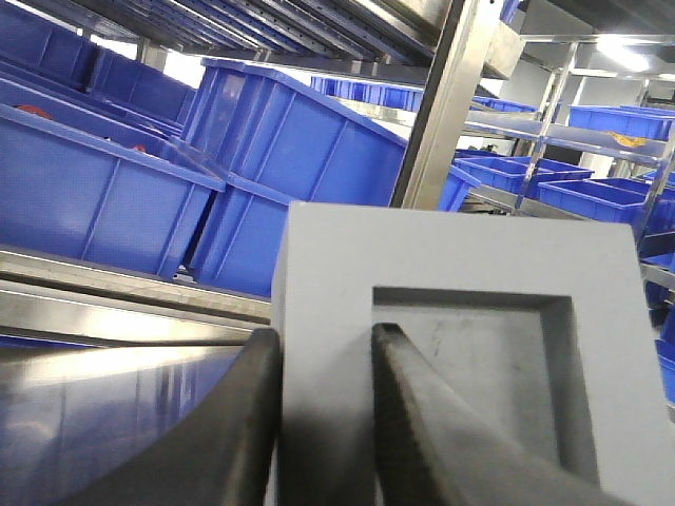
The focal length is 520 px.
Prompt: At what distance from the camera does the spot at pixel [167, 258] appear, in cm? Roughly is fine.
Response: ~74 cm.

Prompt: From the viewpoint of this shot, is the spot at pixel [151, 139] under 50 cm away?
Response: No.

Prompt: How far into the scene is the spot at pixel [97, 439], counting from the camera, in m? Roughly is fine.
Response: ~0.47 m.

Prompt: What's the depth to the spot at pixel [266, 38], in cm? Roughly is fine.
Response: ~139 cm.

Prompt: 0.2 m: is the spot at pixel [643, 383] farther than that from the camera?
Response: No.

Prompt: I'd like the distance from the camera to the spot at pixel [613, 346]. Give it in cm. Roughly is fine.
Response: ~11 cm.

